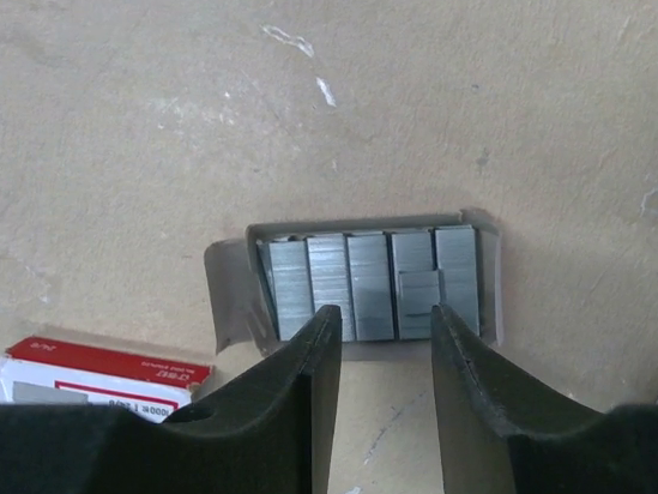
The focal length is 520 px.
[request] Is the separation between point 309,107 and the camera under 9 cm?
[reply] no
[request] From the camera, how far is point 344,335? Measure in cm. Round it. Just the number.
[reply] 17
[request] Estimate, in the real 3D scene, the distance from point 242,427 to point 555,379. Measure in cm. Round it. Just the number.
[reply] 14
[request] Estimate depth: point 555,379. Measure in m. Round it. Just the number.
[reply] 0.17
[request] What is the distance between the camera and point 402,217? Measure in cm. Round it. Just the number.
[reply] 17
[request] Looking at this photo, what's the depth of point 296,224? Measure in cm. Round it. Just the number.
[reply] 17
